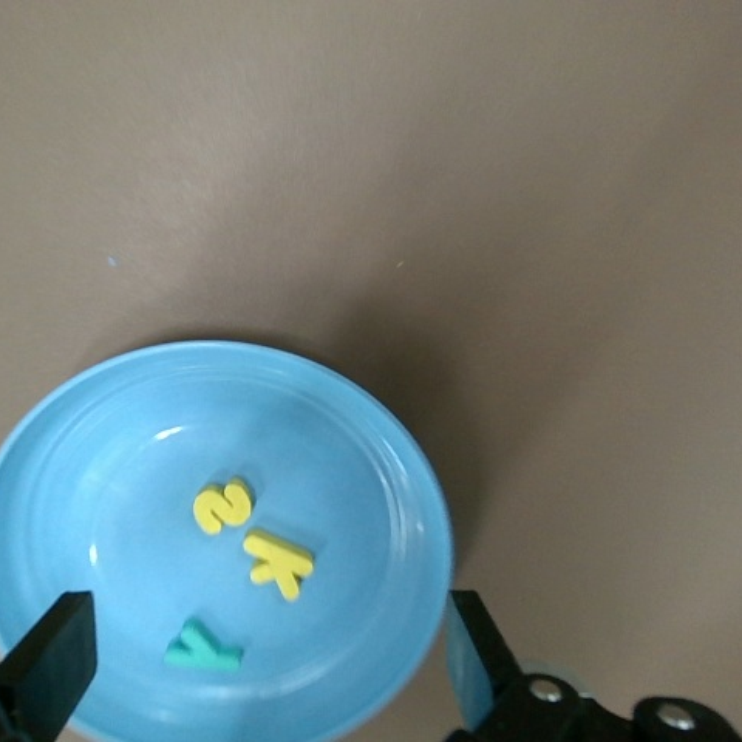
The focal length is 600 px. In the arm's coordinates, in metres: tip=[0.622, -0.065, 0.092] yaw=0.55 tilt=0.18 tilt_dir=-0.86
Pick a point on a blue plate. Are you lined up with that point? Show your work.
Blue plate: pixel (95, 483)
Going straight down, the gripper lands at: (280, 467)
Error right in the image ≈ -0.078 m
Error up in the image ≈ -0.005 m
Image right, in the arm's axes = (cos(yaw), sin(yaw)) = (cos(0.55), sin(0.55)) = (0.853, 0.523)
Image up, in the arm's axes = (-sin(yaw), cos(yaw)) = (-0.523, 0.853)
Move = error right * image right + error up * image up = -0.078 * (0.853, 0.523) + (-0.005) * (-0.523, 0.853) = (-0.064, -0.045) m
New position = tip + move = (0.622, -0.065) + (-0.064, -0.045) = (0.558, -0.110) m
Distance to move = sqrt((-0.064)^2 + (-0.045)^2) = 0.078 m
Lined up (within 0.02 m)? 0.078 >= 0.02, so no
